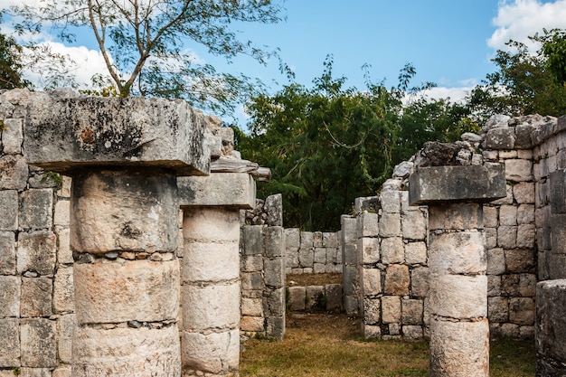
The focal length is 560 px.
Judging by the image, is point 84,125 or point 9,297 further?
point 9,297

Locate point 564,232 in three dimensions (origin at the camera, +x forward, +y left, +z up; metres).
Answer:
(8.45, -4.22, -0.66)

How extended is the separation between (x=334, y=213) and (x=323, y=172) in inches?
68.9

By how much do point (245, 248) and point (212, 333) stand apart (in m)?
3.97

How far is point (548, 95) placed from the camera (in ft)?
70.3

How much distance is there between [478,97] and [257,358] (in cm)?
1836

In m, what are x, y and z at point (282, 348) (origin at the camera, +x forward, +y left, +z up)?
(9.87, 0.01, -2.80)

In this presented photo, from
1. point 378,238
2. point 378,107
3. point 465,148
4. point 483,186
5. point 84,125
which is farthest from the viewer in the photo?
point 378,107

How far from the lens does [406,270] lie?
1041 cm

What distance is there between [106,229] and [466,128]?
718 inches

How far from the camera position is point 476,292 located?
684 cm

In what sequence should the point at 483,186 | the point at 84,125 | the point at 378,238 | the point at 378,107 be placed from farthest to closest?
the point at 378,107
the point at 378,238
the point at 483,186
the point at 84,125

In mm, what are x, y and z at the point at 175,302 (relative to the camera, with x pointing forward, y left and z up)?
(3779, 719, -765)

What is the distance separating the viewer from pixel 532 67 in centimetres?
2417

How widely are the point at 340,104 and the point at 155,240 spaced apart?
1764cm

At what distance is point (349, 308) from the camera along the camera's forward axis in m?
13.1

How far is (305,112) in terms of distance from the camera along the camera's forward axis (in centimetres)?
2317

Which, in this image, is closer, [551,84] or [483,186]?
[483,186]

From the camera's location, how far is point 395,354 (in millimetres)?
9367

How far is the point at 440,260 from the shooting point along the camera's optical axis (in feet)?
22.9

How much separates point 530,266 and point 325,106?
12523mm

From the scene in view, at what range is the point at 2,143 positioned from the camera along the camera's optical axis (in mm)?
7191

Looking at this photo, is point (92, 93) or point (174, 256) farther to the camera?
point (92, 93)
